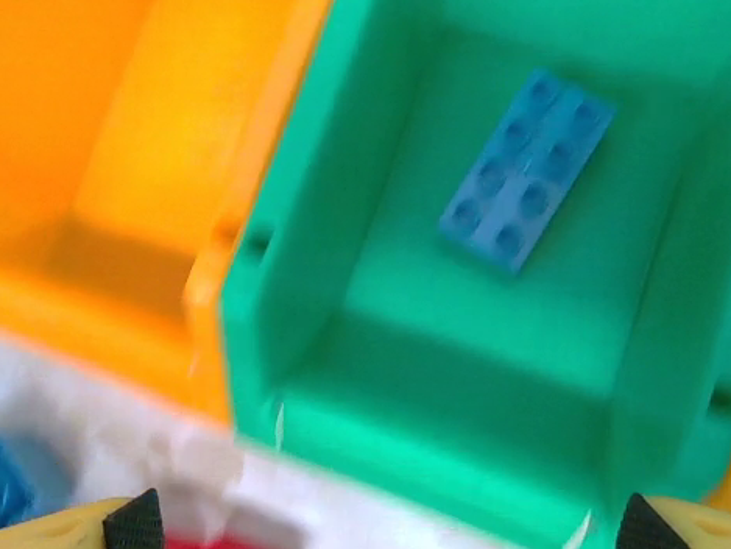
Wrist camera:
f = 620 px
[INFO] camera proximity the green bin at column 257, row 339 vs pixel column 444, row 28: The green bin at column 257, row 339.
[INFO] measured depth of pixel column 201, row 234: 9 inches.
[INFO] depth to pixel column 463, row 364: 8 inches.
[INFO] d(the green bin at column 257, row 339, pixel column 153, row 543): 3 inches.
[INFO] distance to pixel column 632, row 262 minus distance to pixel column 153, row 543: 5 inches.
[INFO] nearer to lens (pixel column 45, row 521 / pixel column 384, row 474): Pixel column 45, row 521.
